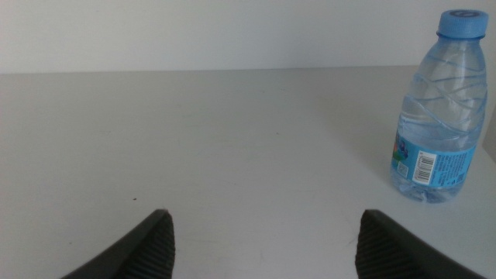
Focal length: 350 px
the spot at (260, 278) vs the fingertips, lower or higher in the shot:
Lower.
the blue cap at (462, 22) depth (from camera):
25 cm.
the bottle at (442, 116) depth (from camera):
28 cm.
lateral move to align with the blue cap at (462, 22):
Right by 15 cm.
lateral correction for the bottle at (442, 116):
Right.
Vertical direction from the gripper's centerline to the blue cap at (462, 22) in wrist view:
Up.
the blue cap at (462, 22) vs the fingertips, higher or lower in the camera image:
Higher.
